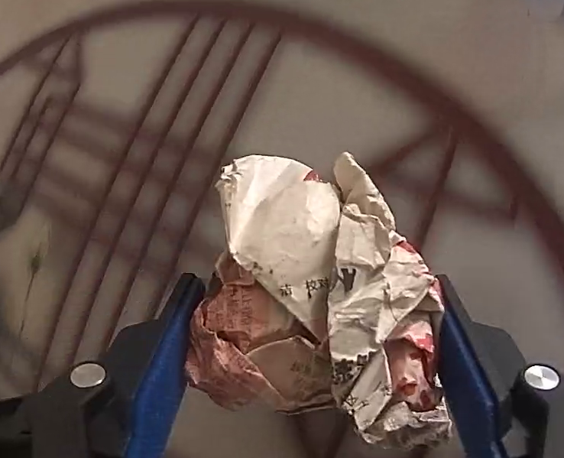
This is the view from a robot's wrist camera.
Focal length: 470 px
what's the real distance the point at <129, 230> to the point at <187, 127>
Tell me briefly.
Somewhere around 46 millimeters.
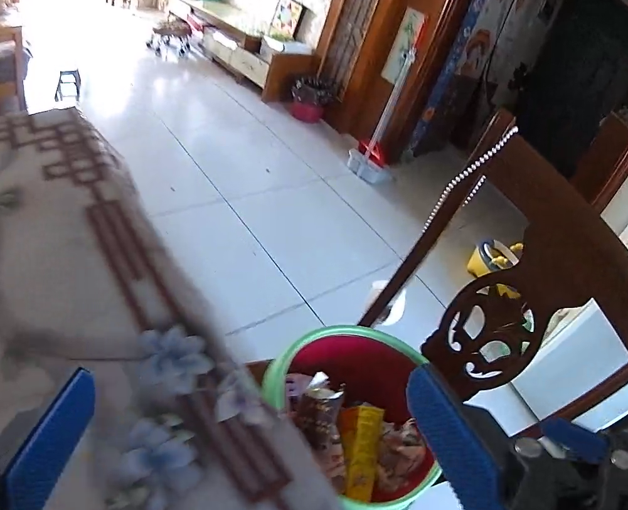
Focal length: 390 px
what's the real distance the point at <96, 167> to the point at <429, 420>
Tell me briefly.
Somewhere around 480 millimeters.
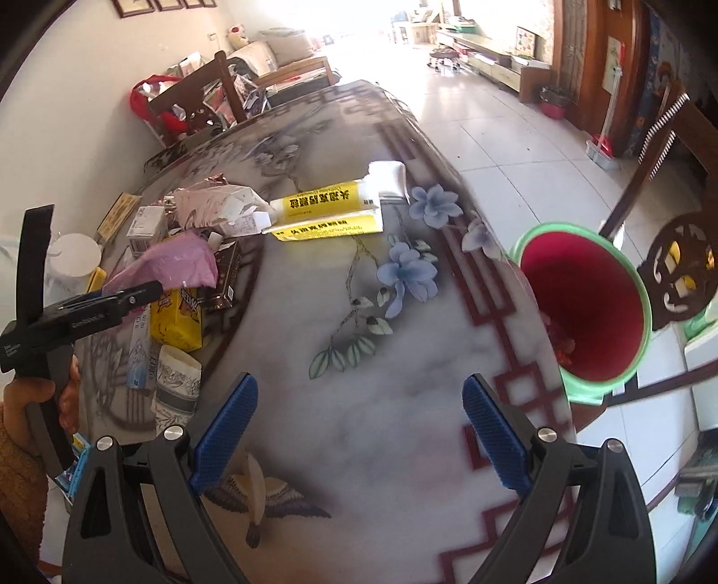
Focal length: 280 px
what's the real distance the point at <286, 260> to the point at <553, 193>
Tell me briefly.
Somewhere around 1496 millimeters.
